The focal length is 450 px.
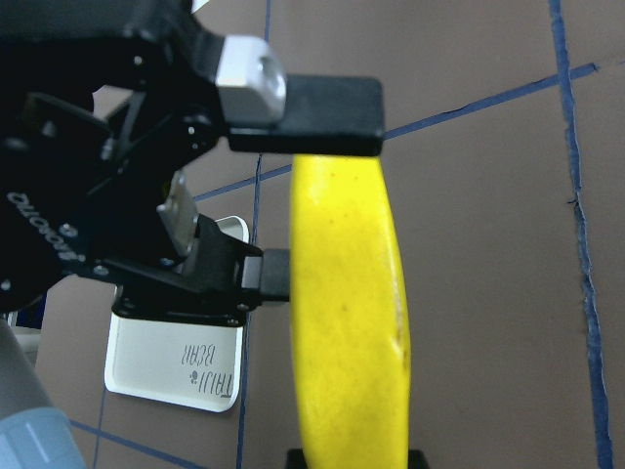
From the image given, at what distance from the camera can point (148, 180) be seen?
12.7 centimetres

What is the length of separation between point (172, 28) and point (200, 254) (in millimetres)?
106

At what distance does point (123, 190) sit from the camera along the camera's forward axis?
0.13 metres

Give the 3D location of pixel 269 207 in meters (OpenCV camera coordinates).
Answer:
(-0.061, -0.035, 0.621)

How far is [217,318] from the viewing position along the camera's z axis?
0.21m

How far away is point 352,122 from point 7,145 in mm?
88

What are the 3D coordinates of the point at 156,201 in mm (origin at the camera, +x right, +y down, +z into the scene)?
(-48, -9, 137)

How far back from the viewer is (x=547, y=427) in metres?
0.34

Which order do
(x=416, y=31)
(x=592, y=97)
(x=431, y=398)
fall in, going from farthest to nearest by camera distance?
(x=416, y=31), (x=431, y=398), (x=592, y=97)

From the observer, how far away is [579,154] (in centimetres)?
36.7

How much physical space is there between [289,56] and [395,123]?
24.2 centimetres

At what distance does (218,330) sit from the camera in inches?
25.15

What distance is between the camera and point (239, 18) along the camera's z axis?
773 mm

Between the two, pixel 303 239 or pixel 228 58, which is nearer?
pixel 228 58

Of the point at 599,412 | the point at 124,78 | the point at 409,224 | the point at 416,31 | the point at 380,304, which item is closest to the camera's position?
the point at 124,78

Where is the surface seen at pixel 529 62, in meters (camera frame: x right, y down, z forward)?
(0.197, -0.156, 0.411)

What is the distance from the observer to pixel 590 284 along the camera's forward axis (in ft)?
1.13

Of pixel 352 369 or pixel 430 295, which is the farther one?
pixel 430 295

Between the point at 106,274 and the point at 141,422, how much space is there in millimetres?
659

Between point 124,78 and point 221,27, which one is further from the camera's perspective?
point 221,27

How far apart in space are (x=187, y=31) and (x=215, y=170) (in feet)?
2.12

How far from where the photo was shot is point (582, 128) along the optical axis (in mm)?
370

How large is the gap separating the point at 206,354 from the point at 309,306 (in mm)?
559
